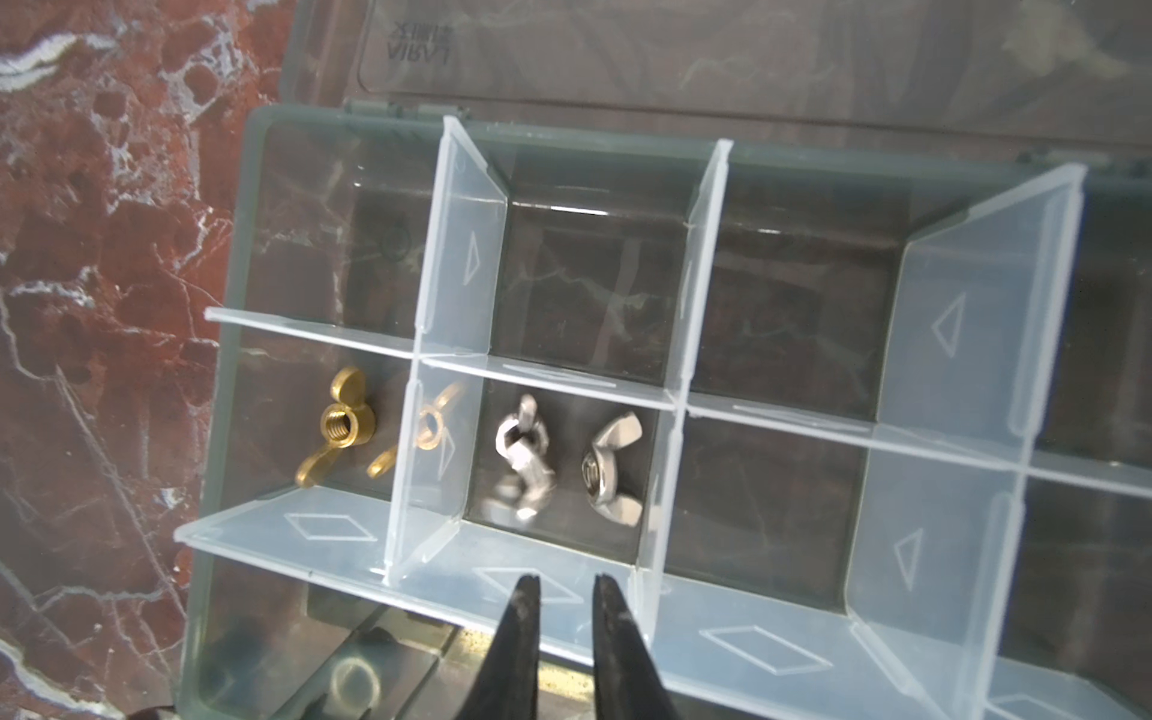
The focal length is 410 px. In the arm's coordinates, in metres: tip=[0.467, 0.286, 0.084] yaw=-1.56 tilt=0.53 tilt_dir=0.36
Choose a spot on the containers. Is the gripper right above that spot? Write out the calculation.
Containers: at (561, 455)
Spot straight below the gripper: (590, 503)
Offset right in the picture ≈ -0.012 m
Offset up in the picture ≈ 0.017 m
Picture right, in the arm's axes = (cos(yaw), sin(yaw)) = (cos(-1.56), sin(-1.56)) = (0.011, -1.000)
Picture up, in the arm's axes = (-sin(yaw), cos(yaw)) = (1.000, 0.011)
Move = offset right × picture right + offset up × picture up = -0.012 × (0.011, -1.000) + 0.017 × (1.000, 0.011) = (0.017, 0.012) m
New position = tip + move = (0.467, 0.286) + (0.017, 0.012) = (0.484, 0.298) m
Distance to move = √(0.017² + 0.012²) = 0.021 m
Lined up (within 0.02 m)? 0.021 ≥ 0.02, so no
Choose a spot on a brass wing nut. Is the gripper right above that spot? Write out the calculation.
Brass wing nut: at (339, 431)
Spot straight below the gripper: (590, 503)
Offset right in the picture ≈ -0.105 m
Offset up in the picture ≈ 0.025 m
Picture right, in the arm's axes = (cos(yaw), sin(yaw)) = (cos(-1.56), sin(-1.56)) = (0.011, -1.000)
Picture up, in the arm's axes = (-sin(yaw), cos(yaw)) = (1.000, 0.011)
Move = offset right × picture right + offset up × picture up = -0.105 × (0.011, -1.000) + 0.025 × (1.000, 0.011) = (0.024, 0.105) m
New position = tip + move = (0.467, 0.286) + (0.024, 0.105) = (0.491, 0.391) m
Distance to move = √(0.024² + 0.105²) = 0.108 m
Lined up (within 0.02 m)? 0.108 ≥ 0.02, so no
